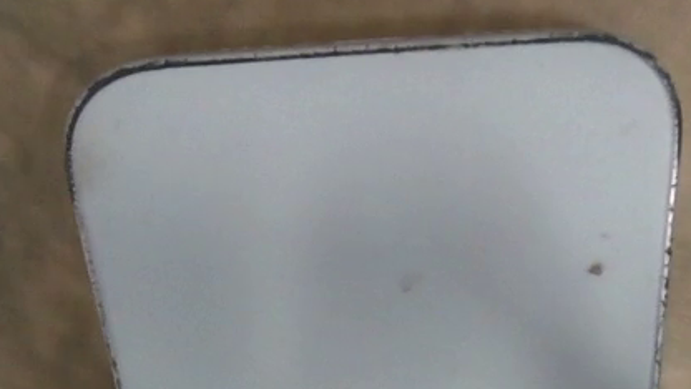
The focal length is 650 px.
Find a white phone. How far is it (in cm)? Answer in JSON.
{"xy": [379, 260], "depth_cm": 8.0}
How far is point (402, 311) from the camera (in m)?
0.082
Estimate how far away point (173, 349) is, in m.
0.083
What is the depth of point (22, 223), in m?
0.082
